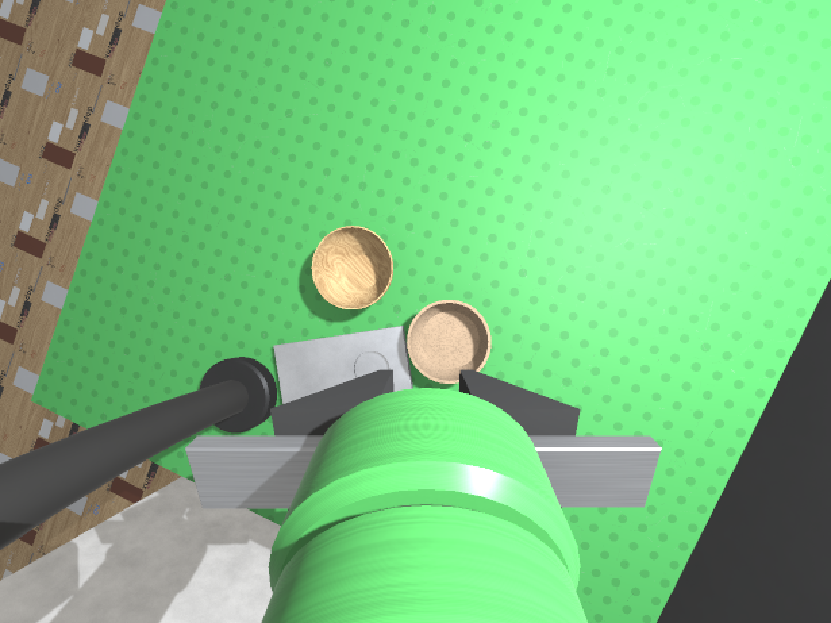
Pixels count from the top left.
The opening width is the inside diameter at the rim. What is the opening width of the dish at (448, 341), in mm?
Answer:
84 mm
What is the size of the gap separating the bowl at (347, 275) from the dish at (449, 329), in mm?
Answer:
41 mm
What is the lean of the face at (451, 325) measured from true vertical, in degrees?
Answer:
90 degrees
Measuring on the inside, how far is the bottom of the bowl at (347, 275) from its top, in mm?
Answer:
37 mm
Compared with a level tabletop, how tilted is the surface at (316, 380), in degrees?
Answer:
0 degrees
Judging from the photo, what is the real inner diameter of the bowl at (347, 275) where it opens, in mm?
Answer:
86 mm
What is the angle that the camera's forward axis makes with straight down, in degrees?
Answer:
9 degrees
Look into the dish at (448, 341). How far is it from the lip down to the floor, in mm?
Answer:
27 mm
